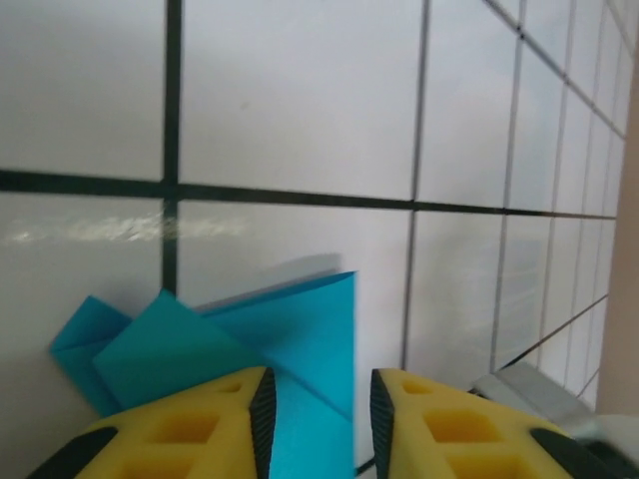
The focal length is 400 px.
Is the arm lined up on the tile at pixel [294, 105], give or take 30 millimeters?
Nope
Measure the sideways offset of the teal paper at pixel [96, 323] from the jaws. Reply in plain English.
Something like 45 millimeters to the left.
Along the approach direction, how far is the tile at pixel [294, 105] past the fingertips? Reply in plain English.
That'd be 46 millimeters.
Please report the distance between the lens and the teal paper at pixel [96, 323]. Reply in plain English.
Around 78 millimeters.
